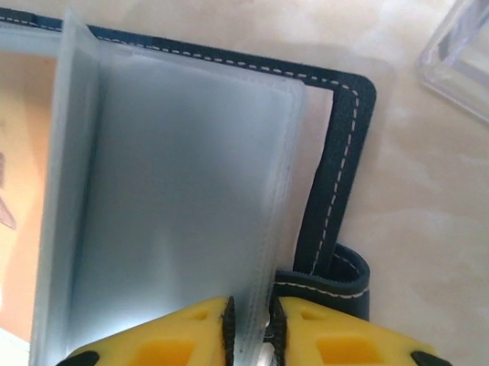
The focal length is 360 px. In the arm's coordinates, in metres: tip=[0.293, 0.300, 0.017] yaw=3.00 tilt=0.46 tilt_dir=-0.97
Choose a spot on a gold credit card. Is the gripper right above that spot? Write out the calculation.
Gold credit card: at (7, 87)
Going straight down, the gripper lands at: (256, 314)
Gap right in the image: about -0.070 m
Gap up in the image: about 0.060 m
Image right, in the arm's axes = (cos(yaw), sin(yaw)) = (cos(3.00), sin(3.00)) = (-0.990, 0.141)
Image up, in the arm's axes = (-sin(yaw), cos(yaw)) = (-0.141, -0.990)
Move = gap right * image right + gap up * image up = -0.070 * (-0.990, 0.141) + 0.060 * (-0.141, -0.990) = (0.061, -0.069) m
Target = tip + move = (0.293, 0.300) + (0.061, -0.069) = (0.354, 0.231) m
Length of the move = sqrt(0.061^2 + (-0.069)^2) = 0.092 m
Lined up (within 0.02 m)? 0.092 >= 0.02, so no
